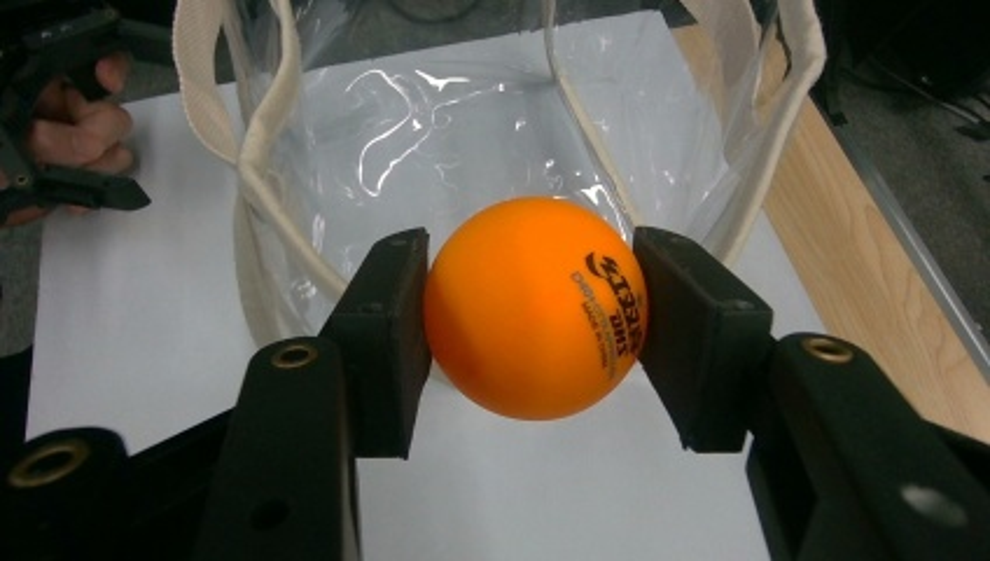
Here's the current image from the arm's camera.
The orange ball seen at (533, 298) measures 40 mm across.
Going straight from the orange ball seen at (533, 298) to the bag seen at (430, 108) covers 339 mm.
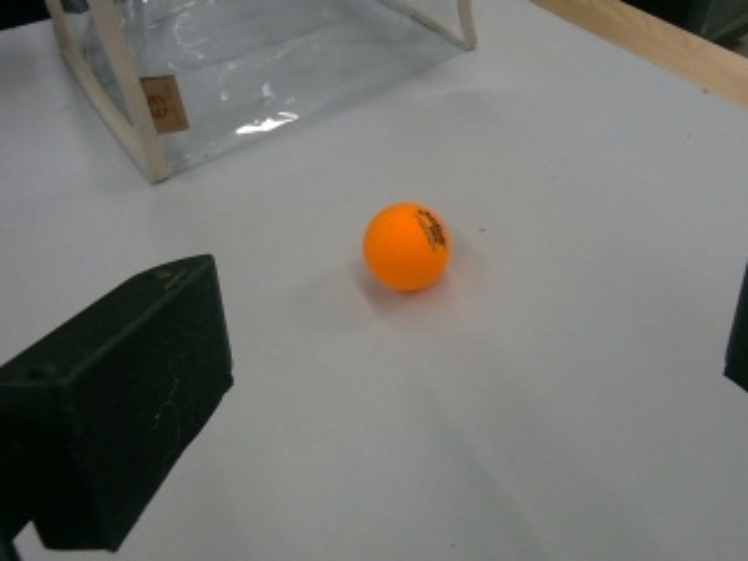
Going straight from the orange ball seen at (405, 239) to the small brown label seen at (162, 87) covers 170 mm.
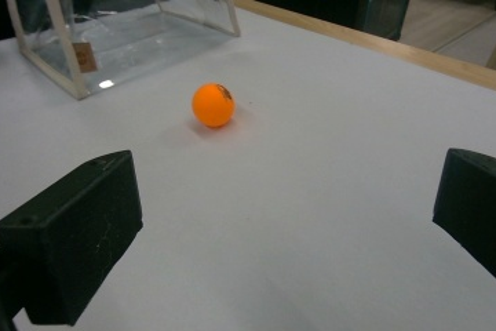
Going straight from the orange ball seen at (214, 102) to the small brown label seen at (84, 53) covers 174 mm.
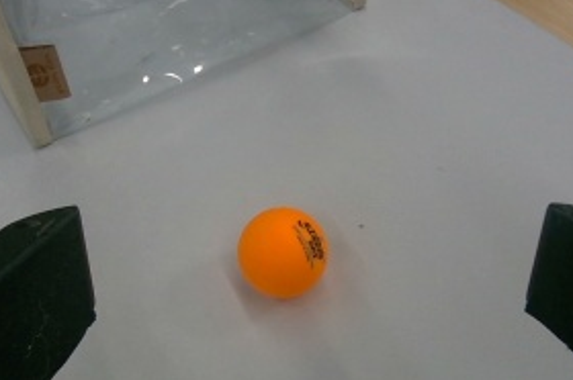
Going straight from the orange ball seen at (283, 240) to the small brown label seen at (41, 60) covers 166 mm.
